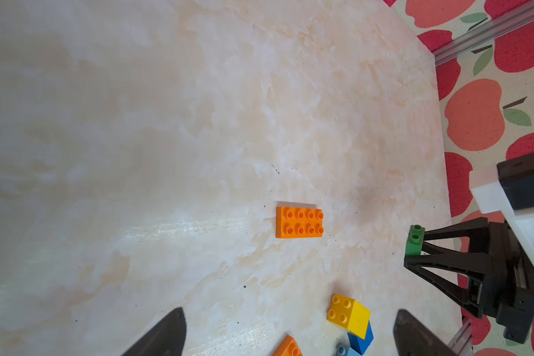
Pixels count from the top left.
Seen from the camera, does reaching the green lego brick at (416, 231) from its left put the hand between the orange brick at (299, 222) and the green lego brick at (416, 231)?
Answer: yes
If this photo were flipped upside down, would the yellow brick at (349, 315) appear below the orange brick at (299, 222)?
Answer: no
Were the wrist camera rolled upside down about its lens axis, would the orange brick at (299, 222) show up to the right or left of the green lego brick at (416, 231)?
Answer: right
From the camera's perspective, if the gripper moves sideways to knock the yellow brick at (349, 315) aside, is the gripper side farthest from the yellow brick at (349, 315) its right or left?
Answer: left
